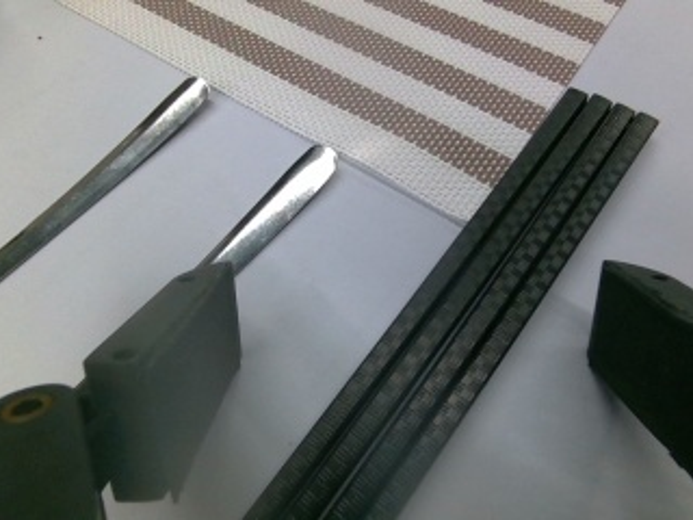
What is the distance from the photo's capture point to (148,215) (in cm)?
12.4

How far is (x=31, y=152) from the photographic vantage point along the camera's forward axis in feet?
0.450

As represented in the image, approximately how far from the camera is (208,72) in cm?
14.8

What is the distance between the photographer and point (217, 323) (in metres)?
0.081

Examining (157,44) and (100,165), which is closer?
(100,165)

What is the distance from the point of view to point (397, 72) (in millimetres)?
143

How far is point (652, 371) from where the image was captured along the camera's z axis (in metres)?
0.071

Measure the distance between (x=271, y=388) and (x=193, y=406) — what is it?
29 millimetres

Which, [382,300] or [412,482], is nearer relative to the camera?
[412,482]

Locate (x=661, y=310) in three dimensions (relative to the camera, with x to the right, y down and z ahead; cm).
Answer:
(4.7, 0.8, 6.8)

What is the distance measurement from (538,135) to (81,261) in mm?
121

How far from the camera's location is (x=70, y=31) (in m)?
0.163

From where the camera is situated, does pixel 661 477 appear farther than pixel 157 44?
No

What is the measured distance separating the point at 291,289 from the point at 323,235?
16 millimetres

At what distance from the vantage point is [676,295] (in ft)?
0.230

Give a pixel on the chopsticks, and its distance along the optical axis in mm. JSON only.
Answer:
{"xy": [520, 206], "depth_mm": 112}

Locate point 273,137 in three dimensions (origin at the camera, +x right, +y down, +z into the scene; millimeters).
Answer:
(-20, -34, 134)

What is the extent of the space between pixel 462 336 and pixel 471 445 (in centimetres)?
2.1
